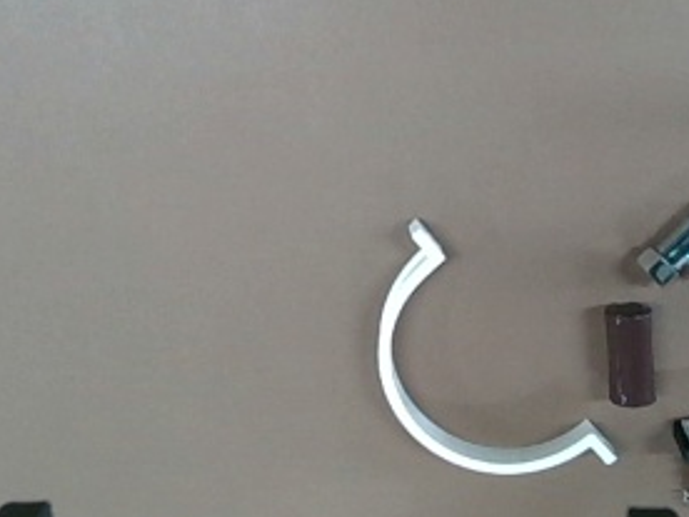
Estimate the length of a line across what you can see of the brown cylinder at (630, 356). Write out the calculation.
True size ≈ 6.5 cm
Opposite edges: (626, 302), (634, 404)
Size in the image = sqrt((634 - 626)^2 + (404 - 302)^2) = 102 px
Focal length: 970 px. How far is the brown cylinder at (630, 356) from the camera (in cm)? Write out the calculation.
Distance = focal length * true size / size in the image = 970 * 6.5 / 102 = 61.8 cm
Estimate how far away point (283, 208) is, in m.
0.617
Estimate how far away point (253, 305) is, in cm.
62.9
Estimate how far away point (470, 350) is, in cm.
63.1
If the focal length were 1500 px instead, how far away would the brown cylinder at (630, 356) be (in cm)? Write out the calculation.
Distance = focal length * true size / size in the image = 1500 * 6.5 / 102 = 95.6 cm
